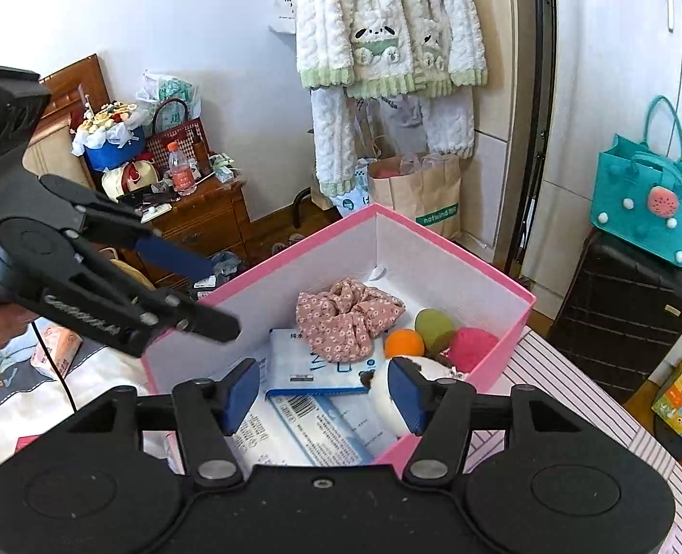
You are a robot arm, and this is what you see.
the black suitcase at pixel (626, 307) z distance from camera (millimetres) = 665
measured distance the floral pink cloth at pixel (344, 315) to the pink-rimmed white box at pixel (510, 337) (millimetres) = 162
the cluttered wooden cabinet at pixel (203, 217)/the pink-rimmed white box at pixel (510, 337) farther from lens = cluttered wooden cabinet
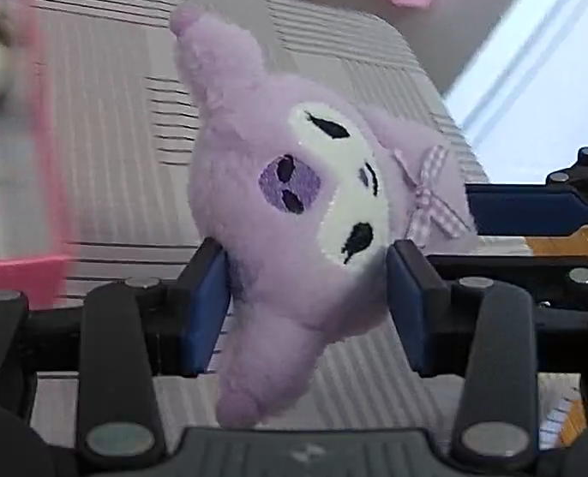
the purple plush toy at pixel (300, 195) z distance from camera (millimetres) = 156
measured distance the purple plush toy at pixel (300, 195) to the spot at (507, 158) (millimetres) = 1210
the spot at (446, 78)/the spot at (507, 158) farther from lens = spot at (507, 158)
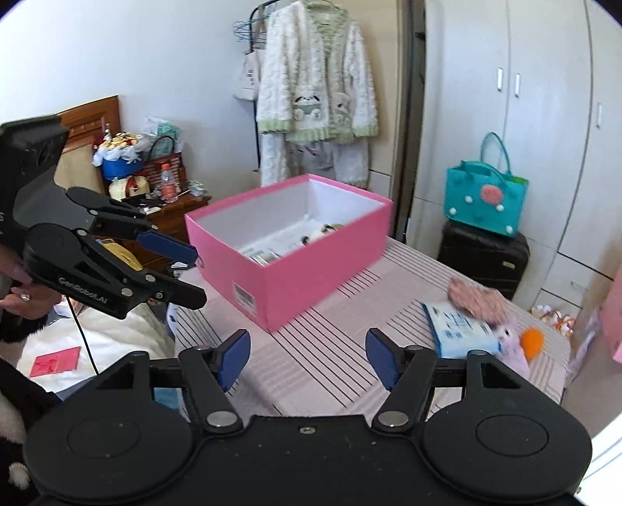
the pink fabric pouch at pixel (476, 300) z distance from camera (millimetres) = 349
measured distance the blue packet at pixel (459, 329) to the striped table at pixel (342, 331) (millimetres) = 155
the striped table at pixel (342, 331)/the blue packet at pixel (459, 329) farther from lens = striped table
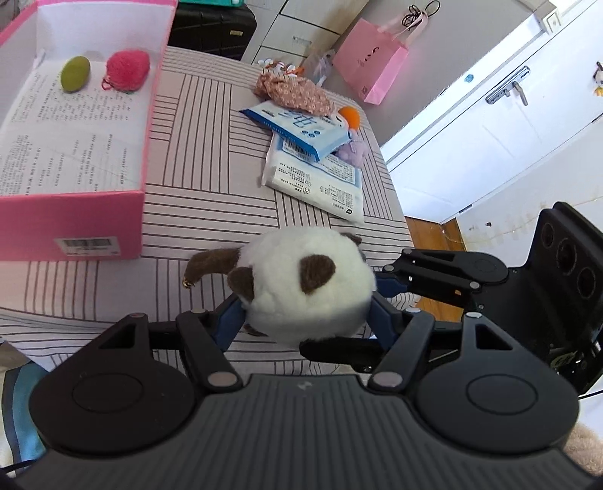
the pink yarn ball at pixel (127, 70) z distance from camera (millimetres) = 243
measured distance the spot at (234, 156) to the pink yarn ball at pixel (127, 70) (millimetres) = 179
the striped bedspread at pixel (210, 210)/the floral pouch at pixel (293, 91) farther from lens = floral pouch
